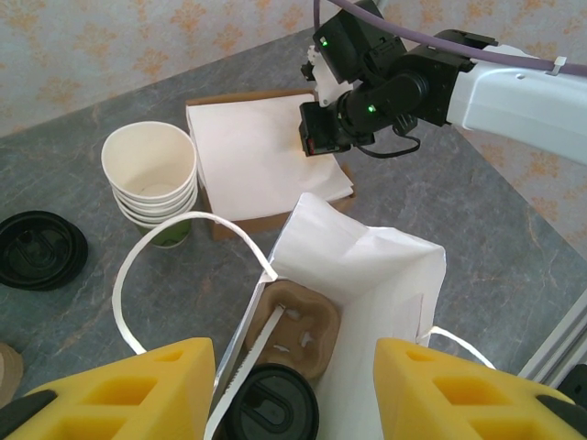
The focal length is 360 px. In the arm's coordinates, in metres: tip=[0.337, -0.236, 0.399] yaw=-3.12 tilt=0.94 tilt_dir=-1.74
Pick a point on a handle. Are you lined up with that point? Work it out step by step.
Handle: at (207, 215)
Spot straight below the gripper: (226, 386)
Offset right in the picture ≈ -0.026 m
Offset up in the picture ≈ 0.077 m
Picture right, in the arm's axes = (cos(yaw), sin(yaw)) = (cos(-3.12), sin(-3.12)) = (-1.000, -0.022)
Picture up, in the arm's axes = (-sin(yaw), cos(yaw)) = (0.022, -1.000)
Move = offset right * picture right + offset up * picture up = -0.026 * (-1.000, -0.022) + 0.077 * (0.022, -1.000) = (0.028, -0.076) m
New position = tip + move = (0.337, -0.236) + (0.028, -0.076) = (0.365, -0.312) m
Length of the move = sqrt(0.028^2 + (-0.076)^2) = 0.081 m
Lined up (within 0.02 m)? 0.081 >= 0.02, so no
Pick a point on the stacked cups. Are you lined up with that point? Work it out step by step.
Stacked cups: at (152, 173)
Spot straight below the gripper: (226, 386)
Offset right in the picture ≈ -0.097 m
Offset up in the picture ≈ 0.223 m
Picture right, in the arm's axes = (cos(yaw), sin(yaw)) = (cos(-3.12), sin(-3.12)) = (-1.000, -0.022)
Picture up, in the arm's axes = (-sin(yaw), cos(yaw)) = (0.022, -1.000)
Move = offset right * picture right + offset up * picture up = -0.097 * (-1.000, -0.022) + 0.223 * (0.022, -1.000) = (0.102, -0.221) m
New position = tip + move = (0.337, -0.236) + (0.102, -0.221) = (0.439, -0.457) m
Length of the move = sqrt(0.102^2 + (-0.221)^2) = 0.243 m
Lined up (within 0.02 m)? 0.243 >= 0.02, so no
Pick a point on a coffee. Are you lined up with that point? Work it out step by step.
Coffee: at (273, 414)
Spot straight below the gripper: (226, 386)
Offset right in the picture ≈ 0.044 m
Offset up in the picture ≈ -0.022 m
Picture right, in the arm's axes = (cos(yaw), sin(yaw)) = (cos(-3.12), sin(-3.12)) = (-1.000, -0.022)
Picture up, in the arm's axes = (-sin(yaw), cos(yaw)) = (0.022, -1.000)
Move = offset right * picture right + offset up * picture up = 0.044 * (-1.000, -0.022) + (-0.022) * (0.022, -1.000) = (-0.044, 0.021) m
New position = tip + move = (0.337, -0.236) + (-0.044, 0.021) = (0.293, -0.215) m
Length of the move = sqrt((-0.044)^2 + 0.021^2) = 0.049 m
Lined up (within 0.02 m)? 0.049 >= 0.02, so no
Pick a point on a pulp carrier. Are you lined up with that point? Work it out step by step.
Pulp carrier: at (298, 335)
Spot straight below the gripper: (226, 386)
Offset right in the picture ≈ 0.096 m
Offset up in the picture ≈ 0.066 m
Picture right, in the arm's axes = (cos(yaw), sin(yaw)) = (cos(-3.12), sin(-3.12)) = (-1.000, -0.022)
Picture up, in the arm's axes = (-sin(yaw), cos(yaw)) = (0.022, -1.000)
Move = offset right * picture right + offset up * picture up = 0.096 * (-1.000, -0.022) + 0.066 * (0.022, -1.000) = (-0.095, -0.068) m
New position = tip + move = (0.337, -0.236) + (-0.095, -0.068) = (0.242, -0.304) m
Length of the move = sqrt((-0.095)^2 + (-0.068)^2) = 0.117 m
Lined up (within 0.02 m)? 0.117 >= 0.02, so no
